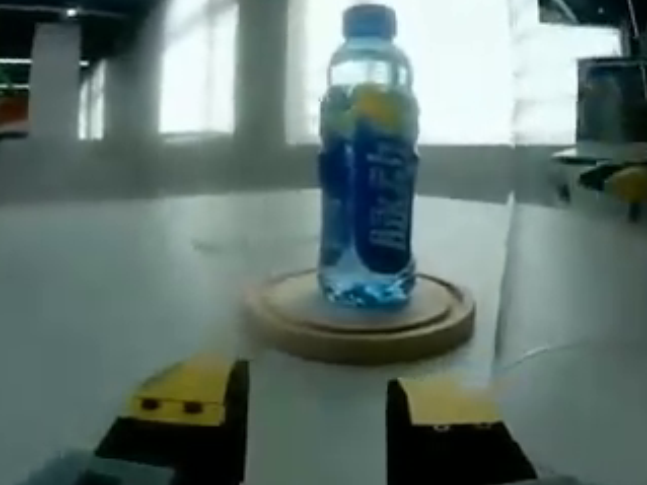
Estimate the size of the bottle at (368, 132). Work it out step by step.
Physical size ≈ 20.9 cm
Endpoints: (368, 5), (368, 307)
Size in the image = 307 - 5 = 302 px
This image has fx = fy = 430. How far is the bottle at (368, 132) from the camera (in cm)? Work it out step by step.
Distance = focal length * physical size / size in the image = 430 * 20.9 / 302 = 29.8 cm
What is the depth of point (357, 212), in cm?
27.6
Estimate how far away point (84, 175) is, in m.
1.017
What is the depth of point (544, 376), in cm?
21.9
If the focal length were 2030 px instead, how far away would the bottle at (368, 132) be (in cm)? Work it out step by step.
Distance = focal length * physical size / size in the image = 2030 * 20.9 / 302 = 140.5 cm
